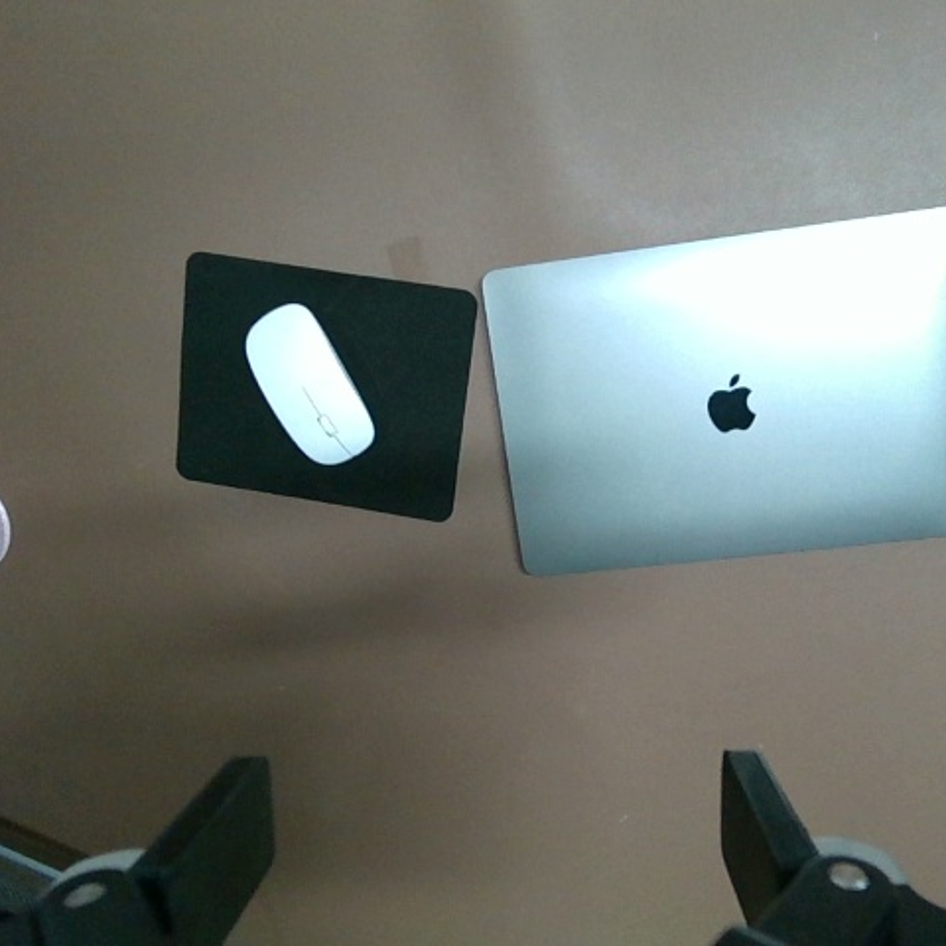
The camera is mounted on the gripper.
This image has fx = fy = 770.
Aligning the TCP with the laptop requires a shift to the right.
The approach depth from the fingertips to the laptop is about 0.35 m.
